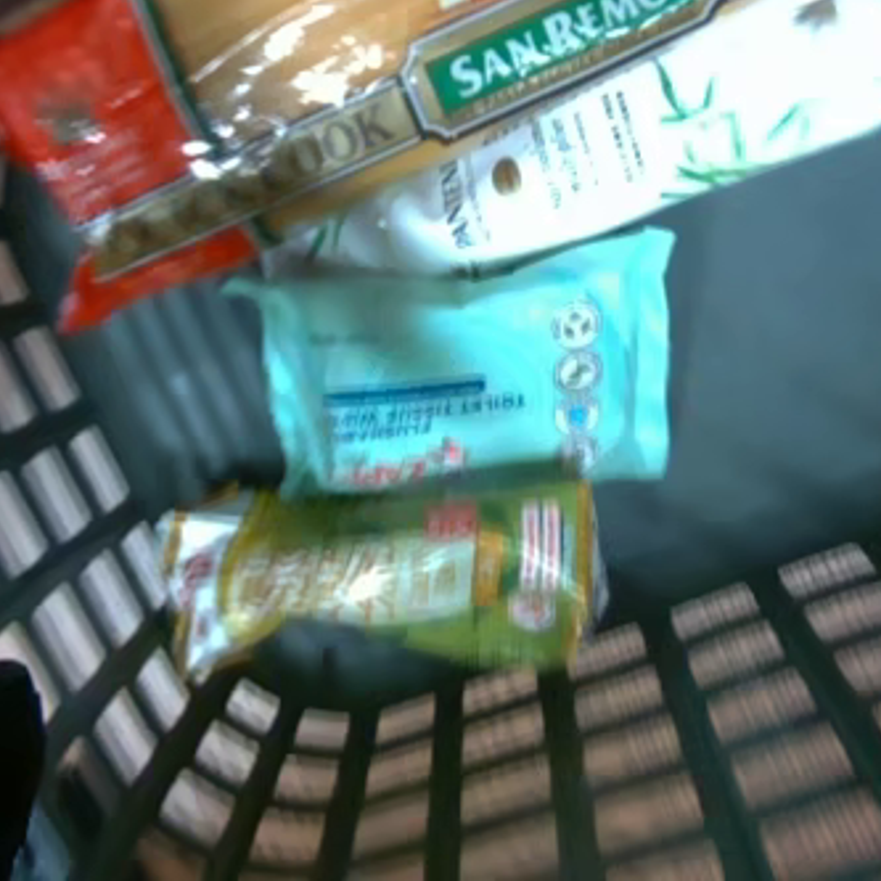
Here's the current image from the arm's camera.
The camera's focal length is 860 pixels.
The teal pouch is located 16 centimeters from the end effector's fingertips.
